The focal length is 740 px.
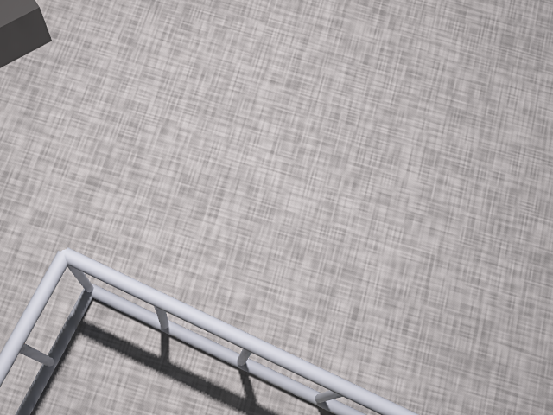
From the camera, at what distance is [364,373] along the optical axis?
44.1cm

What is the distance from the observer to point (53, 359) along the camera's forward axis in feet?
1.365

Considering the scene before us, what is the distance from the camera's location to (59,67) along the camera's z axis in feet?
1.573

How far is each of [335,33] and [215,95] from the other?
9.5cm

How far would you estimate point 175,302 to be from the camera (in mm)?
346

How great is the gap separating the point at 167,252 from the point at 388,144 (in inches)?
6.28

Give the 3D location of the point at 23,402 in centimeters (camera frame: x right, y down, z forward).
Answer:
(-14.1, 10.9, 40.9)

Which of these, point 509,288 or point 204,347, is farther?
point 509,288

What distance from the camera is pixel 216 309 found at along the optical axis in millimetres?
444

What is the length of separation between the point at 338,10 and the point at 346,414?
0.268 metres

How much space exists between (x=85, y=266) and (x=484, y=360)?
0.247 metres

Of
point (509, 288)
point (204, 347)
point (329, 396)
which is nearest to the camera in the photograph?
point (329, 396)

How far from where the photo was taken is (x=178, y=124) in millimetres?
476

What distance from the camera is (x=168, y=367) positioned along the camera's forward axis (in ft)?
1.413

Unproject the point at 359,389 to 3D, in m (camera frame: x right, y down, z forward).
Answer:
(0.038, 0.084, 0.344)

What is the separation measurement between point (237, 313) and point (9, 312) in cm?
13.5

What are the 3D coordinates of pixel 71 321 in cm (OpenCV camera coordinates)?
(-11.9, 6.6, 42.4)

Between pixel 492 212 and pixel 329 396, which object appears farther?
pixel 492 212

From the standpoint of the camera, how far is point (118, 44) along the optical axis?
1.603ft

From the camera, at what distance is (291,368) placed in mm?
344

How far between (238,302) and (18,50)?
0.215 m

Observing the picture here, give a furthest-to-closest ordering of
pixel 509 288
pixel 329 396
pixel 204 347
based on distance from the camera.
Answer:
1. pixel 509 288
2. pixel 204 347
3. pixel 329 396
